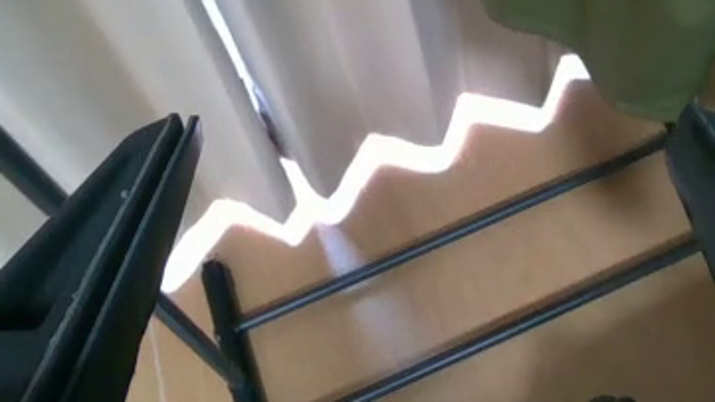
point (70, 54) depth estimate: 688 mm
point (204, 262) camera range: 961 mm
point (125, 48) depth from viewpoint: 713 mm
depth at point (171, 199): 146 mm
